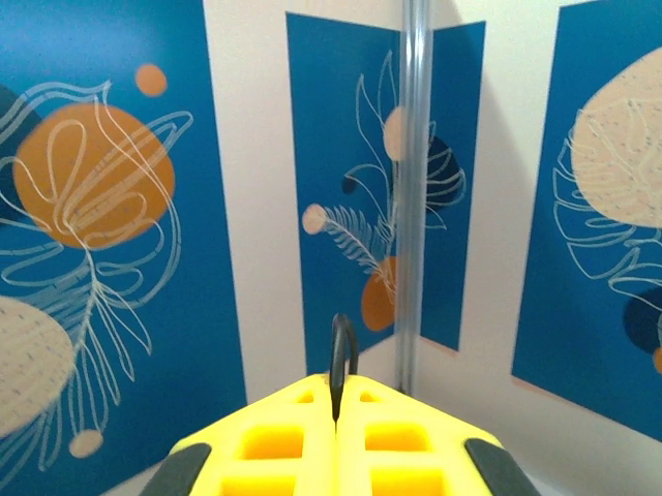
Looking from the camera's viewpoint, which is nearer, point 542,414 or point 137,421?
point 137,421

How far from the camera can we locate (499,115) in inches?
26.60

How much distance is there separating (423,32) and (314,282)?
1.603ft

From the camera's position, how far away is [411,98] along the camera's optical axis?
2.517 feet

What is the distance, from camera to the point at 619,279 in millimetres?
598

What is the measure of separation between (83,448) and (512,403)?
71.0 cm

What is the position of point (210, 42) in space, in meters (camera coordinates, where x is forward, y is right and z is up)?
(0.508, -0.153, 0.258)

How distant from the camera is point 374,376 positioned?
0.897m

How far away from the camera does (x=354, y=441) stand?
0.209 ft

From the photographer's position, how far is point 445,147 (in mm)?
762

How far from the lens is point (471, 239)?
0.767 m

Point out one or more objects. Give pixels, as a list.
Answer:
- black cable (341,357)

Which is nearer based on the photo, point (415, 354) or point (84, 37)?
point (84, 37)

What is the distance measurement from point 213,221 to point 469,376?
0.603 meters

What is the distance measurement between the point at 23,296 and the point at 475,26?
29.43 inches

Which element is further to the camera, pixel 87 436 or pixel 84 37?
pixel 87 436

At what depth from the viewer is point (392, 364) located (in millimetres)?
931

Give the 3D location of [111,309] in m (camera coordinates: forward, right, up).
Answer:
(0.494, -0.270, -0.076)
